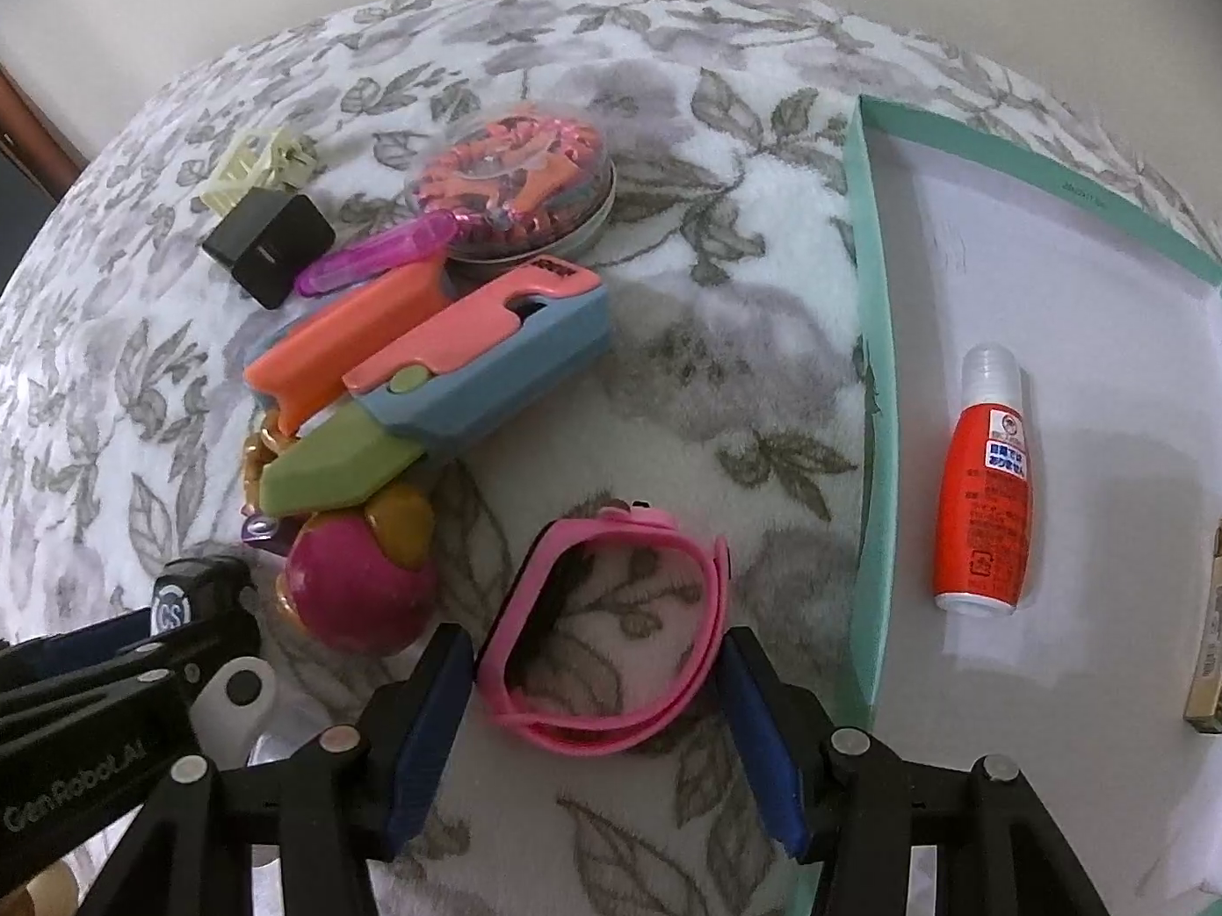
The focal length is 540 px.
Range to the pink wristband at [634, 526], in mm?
122 millimeters
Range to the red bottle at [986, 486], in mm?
105 millimeters
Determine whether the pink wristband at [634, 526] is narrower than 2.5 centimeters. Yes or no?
no
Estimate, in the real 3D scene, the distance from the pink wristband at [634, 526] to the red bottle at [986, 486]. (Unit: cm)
8.8 centimeters
